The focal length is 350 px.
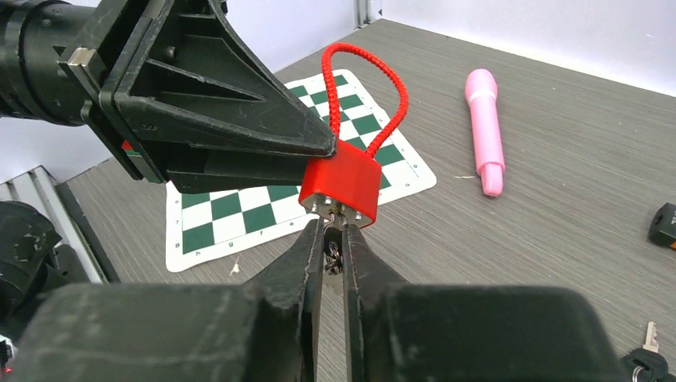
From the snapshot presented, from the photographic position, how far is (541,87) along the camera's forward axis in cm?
54.7

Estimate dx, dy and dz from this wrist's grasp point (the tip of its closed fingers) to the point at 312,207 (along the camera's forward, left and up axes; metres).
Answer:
(0.000, 0.009, 0.010)

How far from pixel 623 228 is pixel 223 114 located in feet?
1.358

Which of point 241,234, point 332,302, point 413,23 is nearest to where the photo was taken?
point 332,302

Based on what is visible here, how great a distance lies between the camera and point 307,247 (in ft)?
0.363

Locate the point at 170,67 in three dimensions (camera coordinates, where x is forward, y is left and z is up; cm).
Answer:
(13.7, 6.8, 5.0)

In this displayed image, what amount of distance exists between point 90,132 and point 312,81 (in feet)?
1.240

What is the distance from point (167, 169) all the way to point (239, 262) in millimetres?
233

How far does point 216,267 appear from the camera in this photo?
37.8cm

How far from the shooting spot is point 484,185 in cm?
39.6

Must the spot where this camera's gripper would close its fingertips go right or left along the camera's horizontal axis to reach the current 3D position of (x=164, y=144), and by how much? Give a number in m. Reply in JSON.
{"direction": "left", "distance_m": 0.079}

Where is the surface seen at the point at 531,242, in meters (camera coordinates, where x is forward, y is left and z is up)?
(0.358, -0.200, -0.053)

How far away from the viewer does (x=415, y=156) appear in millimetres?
465

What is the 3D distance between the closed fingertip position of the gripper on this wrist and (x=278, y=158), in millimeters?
47

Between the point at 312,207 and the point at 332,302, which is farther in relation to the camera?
the point at 332,302

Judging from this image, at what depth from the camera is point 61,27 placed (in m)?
0.149

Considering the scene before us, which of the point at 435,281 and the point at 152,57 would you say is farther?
the point at 435,281

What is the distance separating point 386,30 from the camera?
753 mm

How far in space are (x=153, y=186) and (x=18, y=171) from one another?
237 millimetres

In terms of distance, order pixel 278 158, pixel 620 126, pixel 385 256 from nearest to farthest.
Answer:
1. pixel 278 158
2. pixel 385 256
3. pixel 620 126

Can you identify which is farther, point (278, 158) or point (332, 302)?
point (332, 302)

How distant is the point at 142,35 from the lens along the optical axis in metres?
0.138

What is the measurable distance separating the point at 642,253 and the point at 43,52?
482mm

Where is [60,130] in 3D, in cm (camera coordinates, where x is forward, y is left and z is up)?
(52.7, 43.3, 9.6)

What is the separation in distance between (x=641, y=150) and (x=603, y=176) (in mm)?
76

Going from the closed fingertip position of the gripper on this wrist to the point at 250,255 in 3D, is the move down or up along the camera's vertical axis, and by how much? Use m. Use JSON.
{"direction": "down", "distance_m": 0.053}

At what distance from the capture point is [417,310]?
3.4 centimetres
